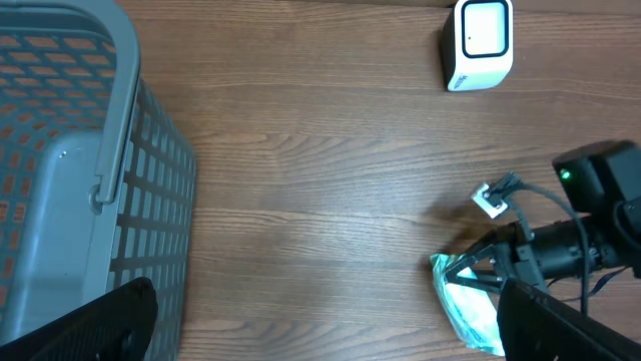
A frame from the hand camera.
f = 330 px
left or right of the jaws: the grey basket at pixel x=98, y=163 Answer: Left
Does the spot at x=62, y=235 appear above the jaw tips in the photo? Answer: Yes
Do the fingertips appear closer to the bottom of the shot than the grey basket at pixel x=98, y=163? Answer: Yes
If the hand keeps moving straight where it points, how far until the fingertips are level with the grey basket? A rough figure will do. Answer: 13 centimeters
